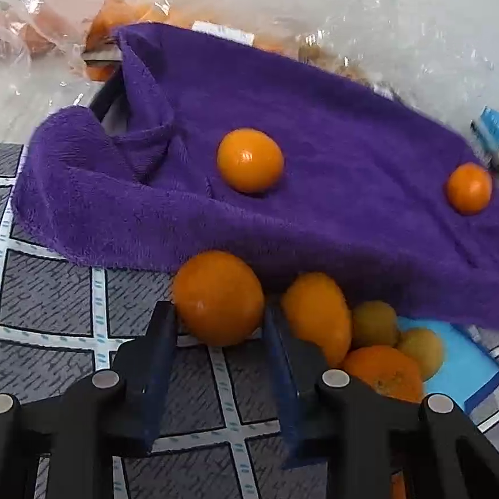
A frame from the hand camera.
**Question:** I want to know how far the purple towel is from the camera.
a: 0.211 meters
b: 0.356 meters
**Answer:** a: 0.211 meters

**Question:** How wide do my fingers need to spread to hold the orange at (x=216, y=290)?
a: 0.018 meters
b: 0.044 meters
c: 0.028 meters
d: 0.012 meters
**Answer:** c: 0.028 meters

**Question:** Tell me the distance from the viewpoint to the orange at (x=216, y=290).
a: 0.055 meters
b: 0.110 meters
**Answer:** b: 0.110 meters

